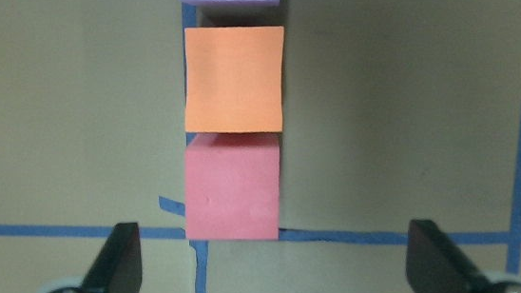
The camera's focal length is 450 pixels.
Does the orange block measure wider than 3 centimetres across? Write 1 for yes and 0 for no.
1

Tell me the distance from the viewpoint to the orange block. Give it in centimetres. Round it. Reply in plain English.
The orange block has a depth from the camera of 26 centimetres.

